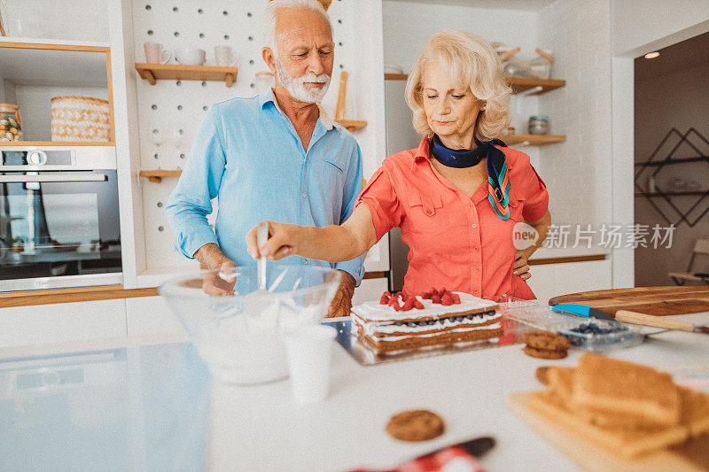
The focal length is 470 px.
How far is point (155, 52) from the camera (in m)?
2.607
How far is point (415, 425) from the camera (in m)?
0.592
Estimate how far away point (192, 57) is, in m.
2.648
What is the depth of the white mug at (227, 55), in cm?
273.6
